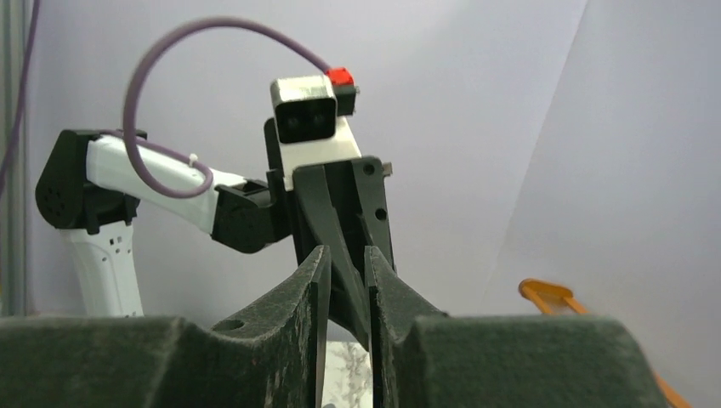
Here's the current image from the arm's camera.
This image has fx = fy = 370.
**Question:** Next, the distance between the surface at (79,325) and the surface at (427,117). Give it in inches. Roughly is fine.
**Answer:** 32 inches.

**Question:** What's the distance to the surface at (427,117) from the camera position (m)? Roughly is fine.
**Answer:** 0.81 meters.

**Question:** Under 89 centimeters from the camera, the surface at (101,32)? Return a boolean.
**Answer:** True

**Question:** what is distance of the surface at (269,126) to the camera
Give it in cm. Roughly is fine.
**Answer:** 34 centimeters.

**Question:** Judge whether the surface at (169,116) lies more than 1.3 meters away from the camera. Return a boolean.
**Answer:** False

